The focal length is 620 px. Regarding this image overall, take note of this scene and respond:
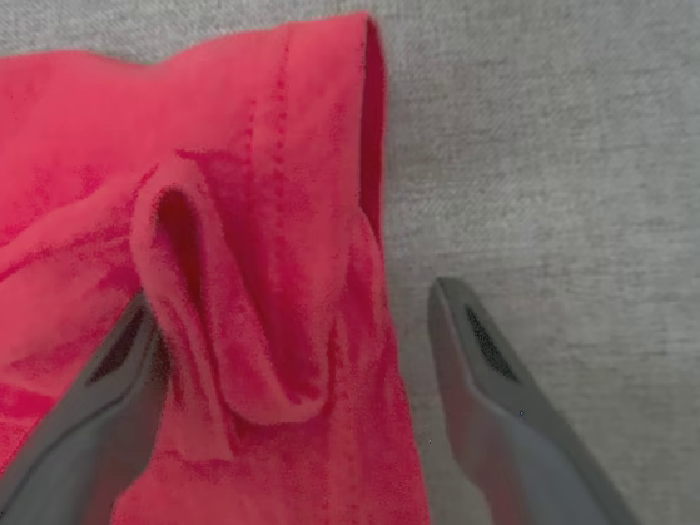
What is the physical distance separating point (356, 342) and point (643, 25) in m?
0.077

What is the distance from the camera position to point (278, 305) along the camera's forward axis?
0.103m

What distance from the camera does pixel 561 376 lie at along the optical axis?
112 mm

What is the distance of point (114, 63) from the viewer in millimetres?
113

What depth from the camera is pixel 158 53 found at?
0.119 m

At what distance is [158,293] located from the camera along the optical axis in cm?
9.4

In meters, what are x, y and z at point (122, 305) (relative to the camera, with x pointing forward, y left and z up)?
(0.104, 0.039, -0.008)

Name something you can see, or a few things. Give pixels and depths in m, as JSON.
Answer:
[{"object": "hem", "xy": [352, 153], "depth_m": 0.102}]

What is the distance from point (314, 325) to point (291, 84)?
40mm

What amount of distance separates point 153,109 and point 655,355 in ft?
0.315

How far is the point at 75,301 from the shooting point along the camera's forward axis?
0.104m

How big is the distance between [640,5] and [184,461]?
0.115m

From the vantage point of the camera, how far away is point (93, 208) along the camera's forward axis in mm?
101

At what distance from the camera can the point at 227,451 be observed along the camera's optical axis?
10.6cm

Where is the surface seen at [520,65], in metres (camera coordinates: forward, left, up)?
(0.114, -0.031, 0.036)
